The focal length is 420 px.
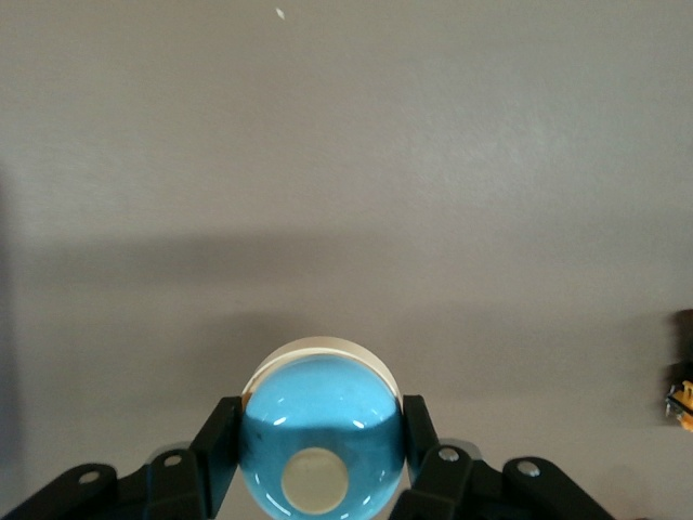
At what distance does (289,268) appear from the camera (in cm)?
26.2

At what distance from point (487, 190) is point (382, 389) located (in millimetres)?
162

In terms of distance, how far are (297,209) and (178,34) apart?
12.4 cm

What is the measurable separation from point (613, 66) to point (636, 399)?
0.211 m

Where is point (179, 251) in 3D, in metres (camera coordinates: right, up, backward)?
(-0.106, 0.006, -0.261)

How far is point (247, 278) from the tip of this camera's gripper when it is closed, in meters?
0.123

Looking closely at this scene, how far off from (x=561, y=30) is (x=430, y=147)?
0.101 m

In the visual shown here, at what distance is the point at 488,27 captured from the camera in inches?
9.56

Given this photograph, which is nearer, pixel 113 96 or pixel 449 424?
pixel 113 96

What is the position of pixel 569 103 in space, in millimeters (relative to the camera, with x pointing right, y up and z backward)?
(132, 95, -249)

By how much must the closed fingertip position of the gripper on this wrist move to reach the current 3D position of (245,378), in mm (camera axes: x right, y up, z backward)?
(-57, -16, -109)

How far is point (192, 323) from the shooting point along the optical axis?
268mm

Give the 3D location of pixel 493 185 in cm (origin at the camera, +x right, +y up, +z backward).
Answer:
(8.8, 4.6, -25.5)

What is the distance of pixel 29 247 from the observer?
10.29 inches

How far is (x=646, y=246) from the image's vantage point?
26.0 centimetres

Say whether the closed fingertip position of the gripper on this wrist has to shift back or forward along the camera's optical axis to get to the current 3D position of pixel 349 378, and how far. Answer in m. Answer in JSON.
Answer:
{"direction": "back", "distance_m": 0.028}

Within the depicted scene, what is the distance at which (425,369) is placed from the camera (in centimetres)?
27.1

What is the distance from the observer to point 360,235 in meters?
0.259

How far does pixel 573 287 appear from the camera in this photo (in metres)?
0.264

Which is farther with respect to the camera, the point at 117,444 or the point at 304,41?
the point at 117,444

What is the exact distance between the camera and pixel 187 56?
24.6 cm

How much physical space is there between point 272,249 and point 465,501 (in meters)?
0.190

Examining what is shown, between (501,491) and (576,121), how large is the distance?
226mm

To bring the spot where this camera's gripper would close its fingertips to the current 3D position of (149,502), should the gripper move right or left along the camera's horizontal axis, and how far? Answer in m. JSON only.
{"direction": "left", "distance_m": 0.032}

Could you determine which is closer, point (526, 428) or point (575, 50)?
point (575, 50)
